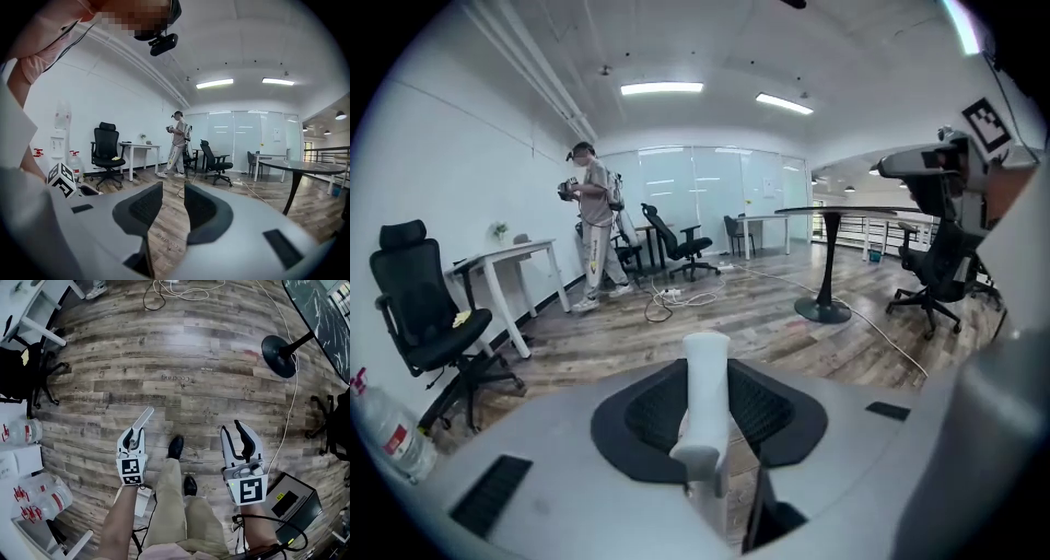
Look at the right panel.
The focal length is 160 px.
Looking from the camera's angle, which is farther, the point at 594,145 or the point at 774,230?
the point at 774,230

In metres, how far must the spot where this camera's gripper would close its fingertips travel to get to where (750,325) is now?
0.987

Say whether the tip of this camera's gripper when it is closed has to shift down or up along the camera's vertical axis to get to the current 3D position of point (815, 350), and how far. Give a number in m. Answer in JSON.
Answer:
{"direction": "down", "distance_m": 0.315}

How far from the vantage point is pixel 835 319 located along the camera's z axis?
0.922 metres

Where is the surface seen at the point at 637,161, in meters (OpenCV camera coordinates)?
(-1.294, -2.302, 2.677)

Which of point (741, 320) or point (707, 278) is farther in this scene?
point (707, 278)

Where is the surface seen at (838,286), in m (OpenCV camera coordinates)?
(1.356, 0.066, 1.393)

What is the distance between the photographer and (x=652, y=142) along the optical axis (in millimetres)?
2635

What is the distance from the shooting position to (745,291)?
1.548 m

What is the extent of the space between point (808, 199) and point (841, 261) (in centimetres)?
260.6

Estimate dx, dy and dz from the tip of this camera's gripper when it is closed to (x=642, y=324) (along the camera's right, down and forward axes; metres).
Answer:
(-0.455, 0.276, 1.034)

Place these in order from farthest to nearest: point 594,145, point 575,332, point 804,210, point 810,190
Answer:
point 810,190 → point 594,145 → point 575,332 → point 804,210

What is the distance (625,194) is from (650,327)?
2.865 meters

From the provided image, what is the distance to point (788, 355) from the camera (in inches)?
28.74

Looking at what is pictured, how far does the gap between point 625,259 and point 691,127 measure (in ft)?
9.923

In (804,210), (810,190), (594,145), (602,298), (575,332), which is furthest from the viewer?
(810,190)

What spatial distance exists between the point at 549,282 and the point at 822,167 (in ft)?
20.173

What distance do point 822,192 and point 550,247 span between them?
682.8 centimetres

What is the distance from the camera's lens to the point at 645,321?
3.823 feet

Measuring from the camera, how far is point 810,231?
4.040 metres

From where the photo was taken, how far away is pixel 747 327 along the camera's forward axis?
1.004 metres

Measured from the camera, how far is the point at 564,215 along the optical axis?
6.938 feet

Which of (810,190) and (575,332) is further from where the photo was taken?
(810,190)

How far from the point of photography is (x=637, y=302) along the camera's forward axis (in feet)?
4.892

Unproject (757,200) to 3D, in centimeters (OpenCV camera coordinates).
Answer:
(124.1, -182.5, 350.5)

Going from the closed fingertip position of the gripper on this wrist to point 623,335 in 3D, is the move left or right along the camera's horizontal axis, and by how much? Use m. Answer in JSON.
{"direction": "left", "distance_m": 0.544}

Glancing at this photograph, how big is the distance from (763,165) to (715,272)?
120.69 inches
